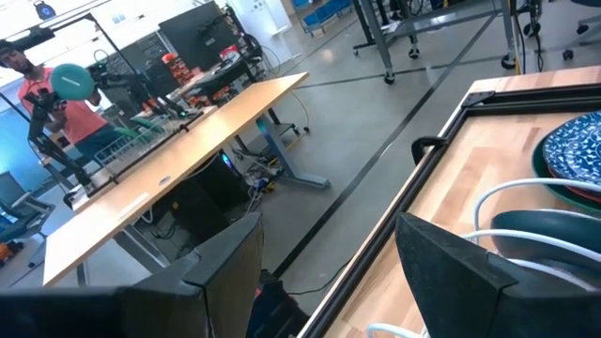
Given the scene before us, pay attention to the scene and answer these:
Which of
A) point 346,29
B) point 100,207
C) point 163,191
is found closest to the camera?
point 163,191

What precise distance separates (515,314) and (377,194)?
197.3cm

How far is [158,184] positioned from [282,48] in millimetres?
4709

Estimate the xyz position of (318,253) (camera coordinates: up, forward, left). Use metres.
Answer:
(-0.481, 1.813, -0.093)

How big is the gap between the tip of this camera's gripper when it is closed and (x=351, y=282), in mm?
442

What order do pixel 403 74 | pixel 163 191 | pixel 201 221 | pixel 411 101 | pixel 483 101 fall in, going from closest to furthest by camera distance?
pixel 483 101 < pixel 163 191 < pixel 201 221 < pixel 411 101 < pixel 403 74

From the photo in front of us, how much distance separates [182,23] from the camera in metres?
2.58

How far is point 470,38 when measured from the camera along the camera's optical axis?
3.16 meters

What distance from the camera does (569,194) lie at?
0.42 metres

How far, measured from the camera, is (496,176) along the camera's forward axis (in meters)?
0.56

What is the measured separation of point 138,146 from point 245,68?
1.18 meters

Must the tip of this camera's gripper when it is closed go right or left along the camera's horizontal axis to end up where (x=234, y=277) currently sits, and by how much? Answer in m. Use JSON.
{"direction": "left", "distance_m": 0.027}

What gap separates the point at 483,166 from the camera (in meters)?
0.59

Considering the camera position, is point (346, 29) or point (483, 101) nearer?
point (483, 101)

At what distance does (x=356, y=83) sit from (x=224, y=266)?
3.83 m

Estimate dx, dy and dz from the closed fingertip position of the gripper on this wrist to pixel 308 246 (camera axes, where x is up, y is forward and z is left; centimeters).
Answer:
(-44.6, 179.8, -2.3)

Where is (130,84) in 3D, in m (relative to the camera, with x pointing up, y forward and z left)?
(0.762, 2.639, 1.513)

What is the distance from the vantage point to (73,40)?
9.115 feet

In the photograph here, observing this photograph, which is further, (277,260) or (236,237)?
(277,260)

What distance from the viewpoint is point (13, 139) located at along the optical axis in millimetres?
3611

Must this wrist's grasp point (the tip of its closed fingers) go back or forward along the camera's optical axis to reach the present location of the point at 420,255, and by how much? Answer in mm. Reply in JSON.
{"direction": "back", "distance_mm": 22}

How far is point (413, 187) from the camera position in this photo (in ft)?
2.02

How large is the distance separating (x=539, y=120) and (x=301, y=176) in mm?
1926

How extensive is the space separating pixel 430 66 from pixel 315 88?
1606 millimetres

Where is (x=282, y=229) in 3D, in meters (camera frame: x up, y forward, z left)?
(-0.407, 2.163, 0.149)

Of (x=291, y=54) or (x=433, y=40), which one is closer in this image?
(x=433, y=40)

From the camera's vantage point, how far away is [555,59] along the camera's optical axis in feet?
7.28
